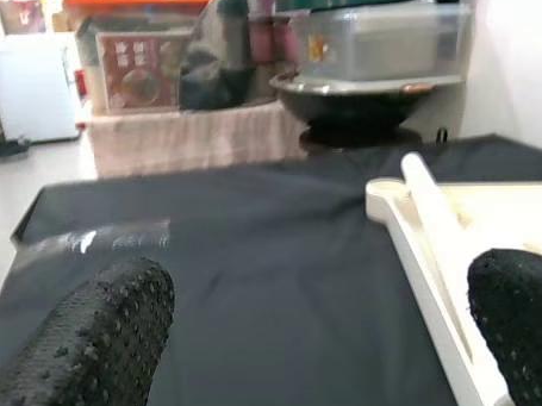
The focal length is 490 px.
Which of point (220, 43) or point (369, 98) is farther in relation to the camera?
point (220, 43)

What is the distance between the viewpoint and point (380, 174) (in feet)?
2.33

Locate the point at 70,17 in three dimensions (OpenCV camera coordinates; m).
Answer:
(-0.428, -0.398, 1.077)

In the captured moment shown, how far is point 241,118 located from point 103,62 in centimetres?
33.3

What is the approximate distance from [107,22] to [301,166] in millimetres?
620

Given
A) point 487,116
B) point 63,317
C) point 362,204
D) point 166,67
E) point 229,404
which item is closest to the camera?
point 63,317

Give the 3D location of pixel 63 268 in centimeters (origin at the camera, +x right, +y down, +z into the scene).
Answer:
(-19.7, 6.3, 46.7)

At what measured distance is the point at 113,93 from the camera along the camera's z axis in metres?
1.14

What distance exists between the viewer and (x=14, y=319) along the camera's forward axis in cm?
39.1

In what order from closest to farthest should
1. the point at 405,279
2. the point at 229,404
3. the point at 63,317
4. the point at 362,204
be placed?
1. the point at 63,317
2. the point at 229,404
3. the point at 405,279
4. the point at 362,204

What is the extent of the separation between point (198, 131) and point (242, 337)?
883 millimetres

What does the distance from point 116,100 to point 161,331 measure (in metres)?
1.14

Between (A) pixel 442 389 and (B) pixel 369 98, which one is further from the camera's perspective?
(B) pixel 369 98

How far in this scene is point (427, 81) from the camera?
3.007 ft

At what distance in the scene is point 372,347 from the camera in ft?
1.15

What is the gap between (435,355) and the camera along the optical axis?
0.34 meters

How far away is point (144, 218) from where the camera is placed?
578mm

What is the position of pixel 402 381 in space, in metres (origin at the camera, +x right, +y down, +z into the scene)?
(0.088, 0.120, 0.316)

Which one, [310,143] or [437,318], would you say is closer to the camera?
[437,318]

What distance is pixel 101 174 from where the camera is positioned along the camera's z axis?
1180 millimetres

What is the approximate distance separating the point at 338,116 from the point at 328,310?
622mm

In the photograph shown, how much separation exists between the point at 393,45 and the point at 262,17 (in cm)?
42.5

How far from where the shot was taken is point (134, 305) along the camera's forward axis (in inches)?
3.23
